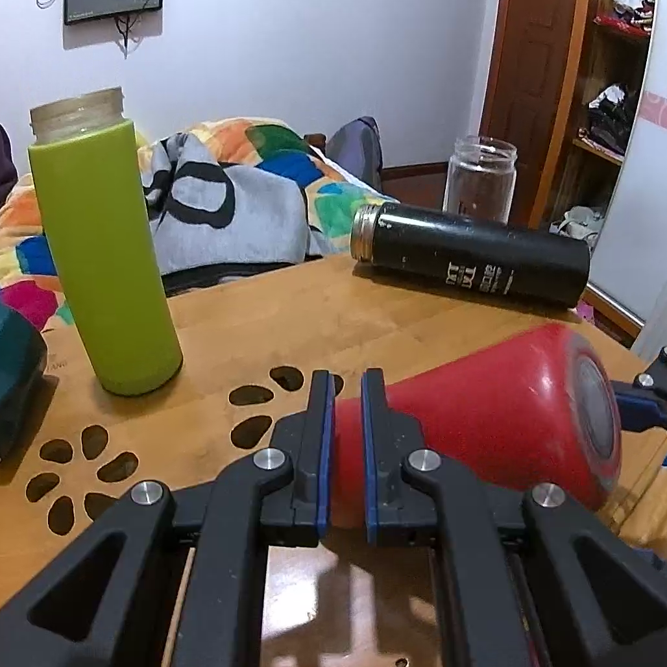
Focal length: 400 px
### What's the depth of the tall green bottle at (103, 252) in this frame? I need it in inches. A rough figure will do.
7 in.

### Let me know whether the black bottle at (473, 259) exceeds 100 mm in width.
No.

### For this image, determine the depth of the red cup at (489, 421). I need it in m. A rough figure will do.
0.09 m.

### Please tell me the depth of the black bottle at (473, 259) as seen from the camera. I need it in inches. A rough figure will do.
12 in.

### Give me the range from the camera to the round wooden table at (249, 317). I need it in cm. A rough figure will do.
30 cm.

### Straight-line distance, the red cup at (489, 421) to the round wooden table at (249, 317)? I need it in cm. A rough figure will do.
24 cm.

